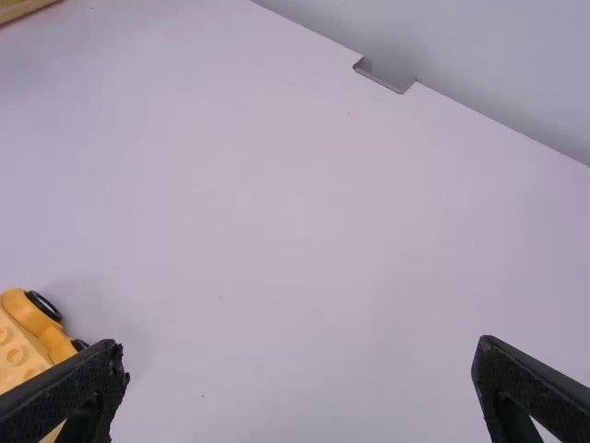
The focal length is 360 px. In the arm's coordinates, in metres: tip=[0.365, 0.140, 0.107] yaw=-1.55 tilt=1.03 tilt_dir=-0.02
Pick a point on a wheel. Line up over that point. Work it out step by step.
Wheel: at (41, 304)
Going straight down, the gripper lands at: (285, 414)
Gap right in the image ≈ -0.151 m
Gap up in the image ≈ 0.056 m
Image right, in the arm's axes = (cos(yaw), sin(yaw)) = (cos(-1.55), sin(-1.55)) = (0.021, -1.000)
Image up, in the arm's axes = (-sin(yaw), cos(yaw)) = (1.000, 0.021)
Move = gap right × image right + gap up × image up = -0.151 × (0.021, -1.000) + 0.056 × (1.000, 0.021) = (0.053, 0.152) m
New position = tip + move = (0.365, 0.140) + (0.053, 0.152) = (0.418, 0.292) m
Length of the move = √(0.053² + 0.152²) = 0.161 m
Lined up to begin with (within 0.02 m)? 0.161 ≥ 0.02, so no
